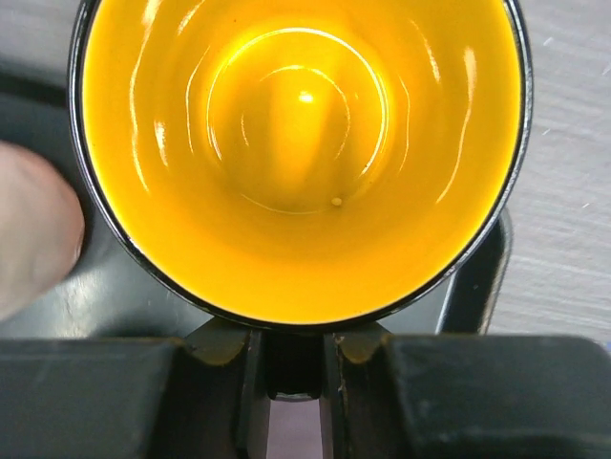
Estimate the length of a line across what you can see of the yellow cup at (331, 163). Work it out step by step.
Real size ≈ 8.8 cm
Edge pixels: (80, 163), (518, 163)
Size in the image = 518 - 80 = 438 px
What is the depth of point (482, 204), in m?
0.077
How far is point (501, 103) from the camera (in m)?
0.078
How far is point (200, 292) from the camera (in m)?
0.082
